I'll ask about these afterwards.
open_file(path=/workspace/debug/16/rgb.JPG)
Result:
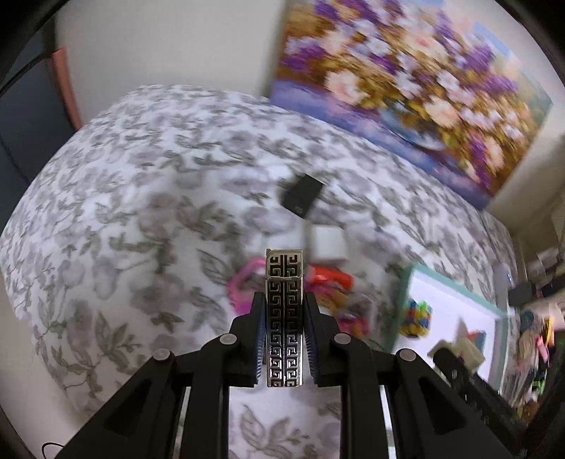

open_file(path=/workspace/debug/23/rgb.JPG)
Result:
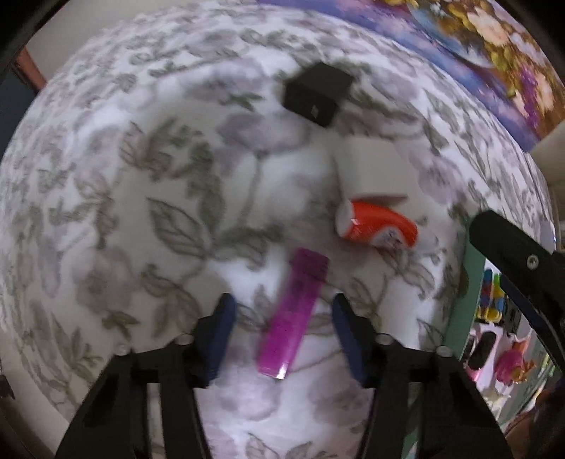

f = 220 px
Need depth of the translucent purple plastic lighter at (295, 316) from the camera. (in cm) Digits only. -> 12
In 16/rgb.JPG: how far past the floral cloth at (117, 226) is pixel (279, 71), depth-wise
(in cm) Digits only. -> 11
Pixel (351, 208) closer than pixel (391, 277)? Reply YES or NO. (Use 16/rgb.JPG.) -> NO
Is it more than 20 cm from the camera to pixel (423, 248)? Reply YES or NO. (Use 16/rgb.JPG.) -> YES
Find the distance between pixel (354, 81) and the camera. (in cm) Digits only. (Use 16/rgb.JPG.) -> 32
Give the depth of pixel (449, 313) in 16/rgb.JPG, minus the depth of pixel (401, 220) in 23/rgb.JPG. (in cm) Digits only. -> 13
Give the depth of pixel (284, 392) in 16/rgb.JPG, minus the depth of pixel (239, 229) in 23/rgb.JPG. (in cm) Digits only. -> 5
